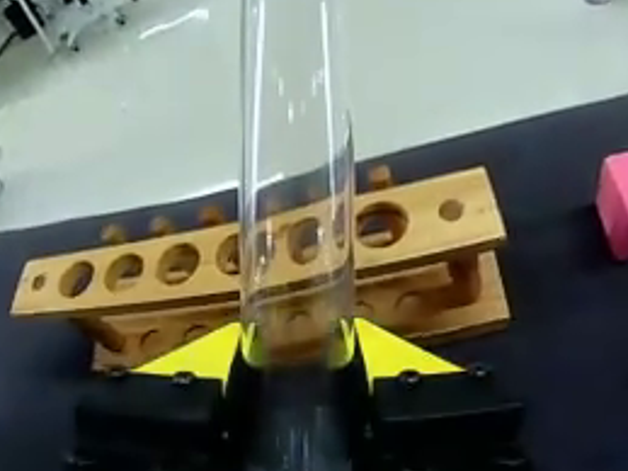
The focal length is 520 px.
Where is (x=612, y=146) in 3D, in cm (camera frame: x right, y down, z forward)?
(18.5, -4.8, 27.7)

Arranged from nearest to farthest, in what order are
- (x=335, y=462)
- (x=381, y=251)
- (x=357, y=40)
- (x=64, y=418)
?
(x=335, y=462) < (x=381, y=251) < (x=64, y=418) < (x=357, y=40)

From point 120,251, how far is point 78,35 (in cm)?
314.9

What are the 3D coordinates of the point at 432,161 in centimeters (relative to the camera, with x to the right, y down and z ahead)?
(7.6, -4.6, 32.0)

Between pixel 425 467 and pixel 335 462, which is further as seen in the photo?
pixel 335 462

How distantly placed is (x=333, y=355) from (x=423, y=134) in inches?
56.36

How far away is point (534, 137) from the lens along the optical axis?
303 mm

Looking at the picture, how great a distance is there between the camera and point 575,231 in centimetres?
25.7

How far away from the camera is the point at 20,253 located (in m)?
0.398

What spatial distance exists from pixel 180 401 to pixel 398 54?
178.6 centimetres

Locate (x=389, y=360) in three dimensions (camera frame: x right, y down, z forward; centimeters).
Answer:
(1.4, 2.4, 9.5)

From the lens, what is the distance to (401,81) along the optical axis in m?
1.626

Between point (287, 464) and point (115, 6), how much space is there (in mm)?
3283

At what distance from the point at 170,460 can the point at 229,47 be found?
7.259 feet

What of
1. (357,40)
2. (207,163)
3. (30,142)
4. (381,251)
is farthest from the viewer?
(30,142)

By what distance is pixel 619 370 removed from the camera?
0.680 ft

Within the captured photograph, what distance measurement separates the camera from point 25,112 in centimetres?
239.5

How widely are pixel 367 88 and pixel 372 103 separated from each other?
2.99 inches

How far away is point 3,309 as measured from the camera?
36.3 centimetres

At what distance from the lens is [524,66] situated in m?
1.486

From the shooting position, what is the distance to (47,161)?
2.012 m

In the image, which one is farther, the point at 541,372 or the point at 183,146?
the point at 183,146

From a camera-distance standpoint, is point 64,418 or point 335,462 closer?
point 335,462
